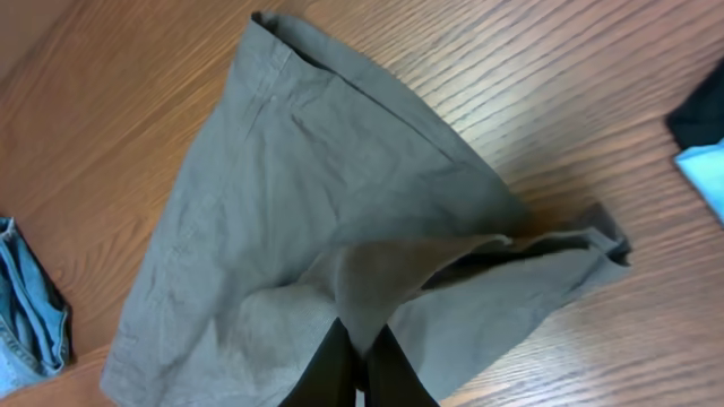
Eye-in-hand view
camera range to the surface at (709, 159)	22.2 cm
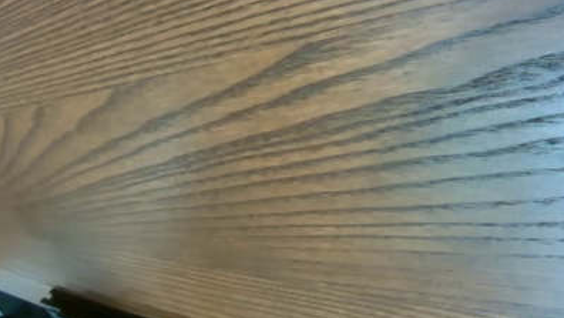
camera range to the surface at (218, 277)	27.1 cm
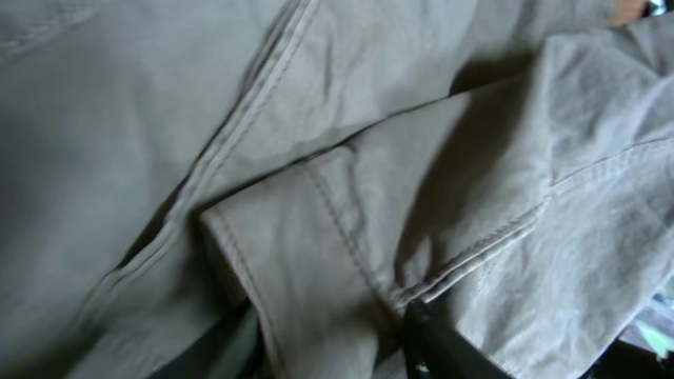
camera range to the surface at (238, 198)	10.4 cm
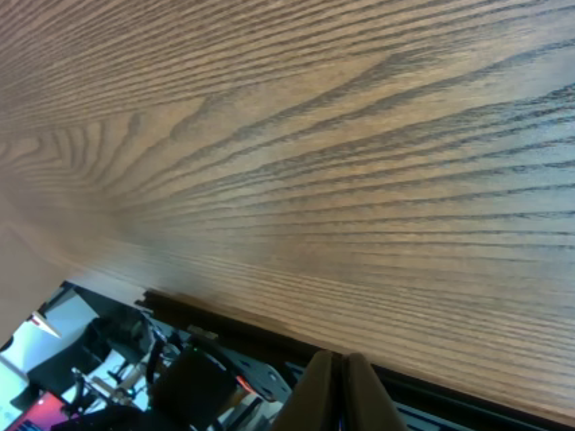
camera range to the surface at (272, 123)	19.6 cm
